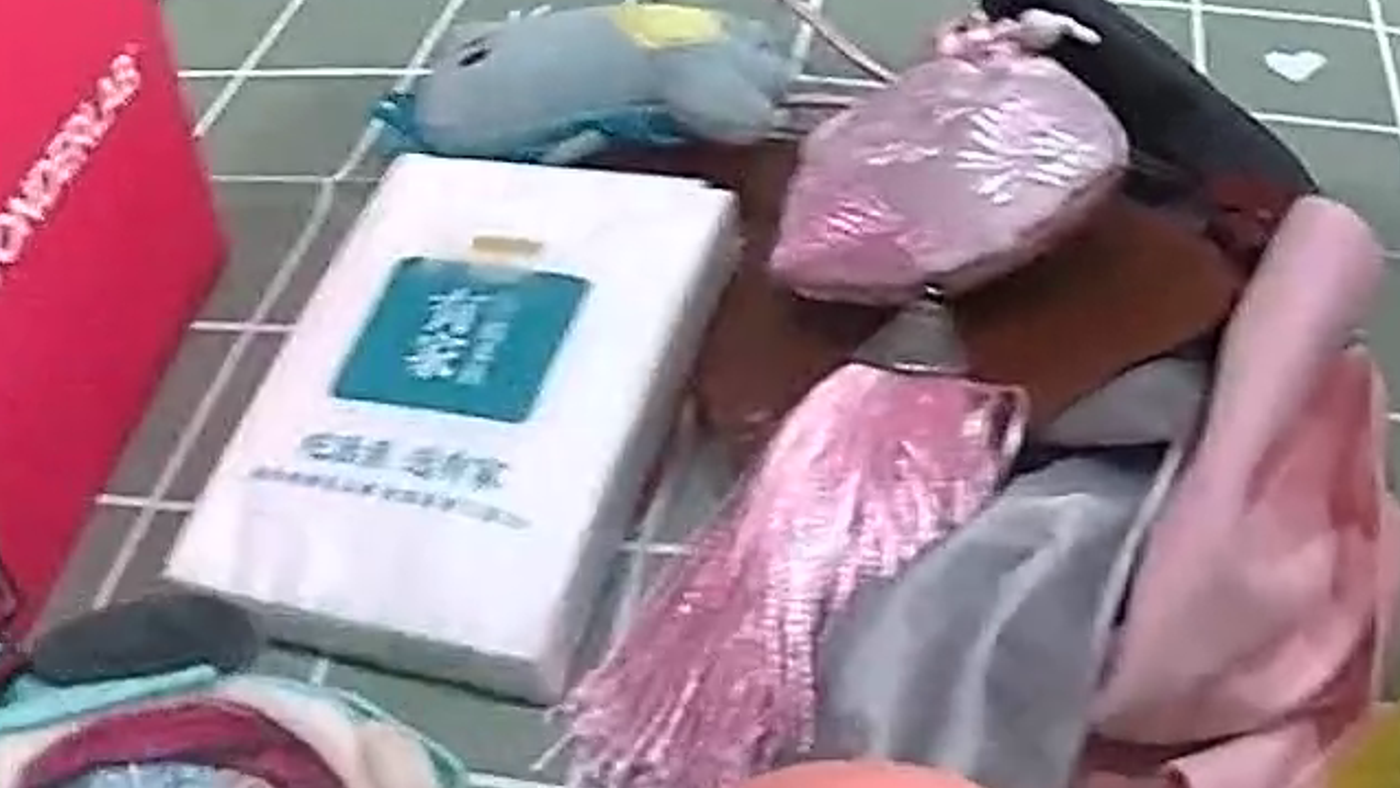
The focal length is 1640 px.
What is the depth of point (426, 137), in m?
0.315
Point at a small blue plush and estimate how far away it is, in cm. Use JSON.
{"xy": [597, 82], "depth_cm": 31.2}
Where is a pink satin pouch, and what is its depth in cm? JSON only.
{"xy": [949, 181], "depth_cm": 26.5}
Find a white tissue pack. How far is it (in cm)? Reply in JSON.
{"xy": [466, 422], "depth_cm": 26.3}
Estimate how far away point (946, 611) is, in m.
0.226
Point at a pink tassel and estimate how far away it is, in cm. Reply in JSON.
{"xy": [795, 554], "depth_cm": 23.8}
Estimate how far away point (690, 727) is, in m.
0.239
